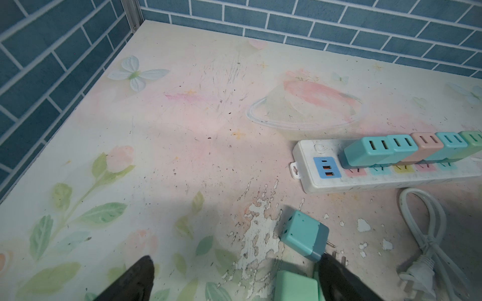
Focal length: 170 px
* **the long white plastic power strip lateral displacement from the jaws (centimeters; positive means left):** -24.6
* **the teal plastic plug block at (305, 233) forward offset from the jaw tips along the approach axis (centimeters):** 8.9
* **end effector approach distance the long white plastic power strip (centimeters):** 15.8
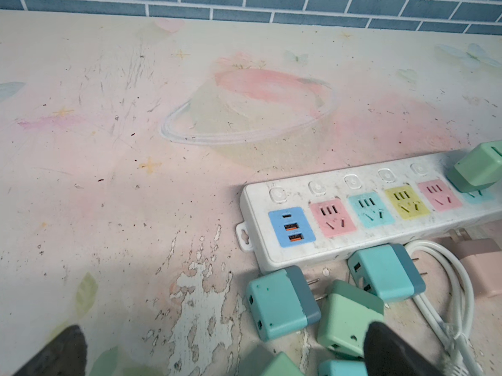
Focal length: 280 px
* **the pale blue rounded socket block at (279, 298) lateral displacement from the jaws (centimeters; use signs: + is left):** -4.7
* **the teal plug at (497, 157) forward offset from the jaw tips along the approach axis (centimeters):** 18.3
* **end effector approach distance the pale blue rounded socket block at (279, 298) (centimeters):** 9.5
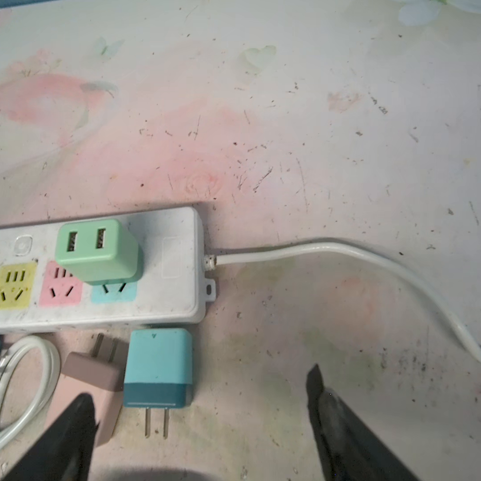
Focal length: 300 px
* **the green plug at (99, 254) lateral displacement from the jaws (centimeters; positive means left):** +5.7
* **the green plug at (99, 254) forward offset from the jaw tips along the approach axis (centimeters):** 9.1
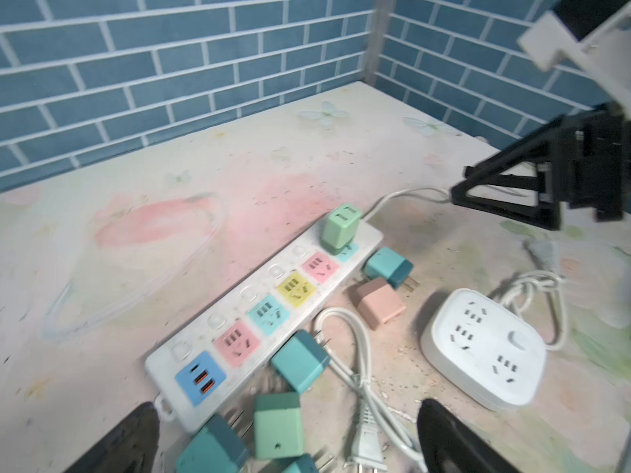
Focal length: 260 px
* **the teal plug at (299, 362) lateral displacement from the jaws (centimeters; use signs: + is left):** -1.6
* **the teal plug at (299, 362) forward offset from the jaw tips along the approach axis (centimeters):** 12.6
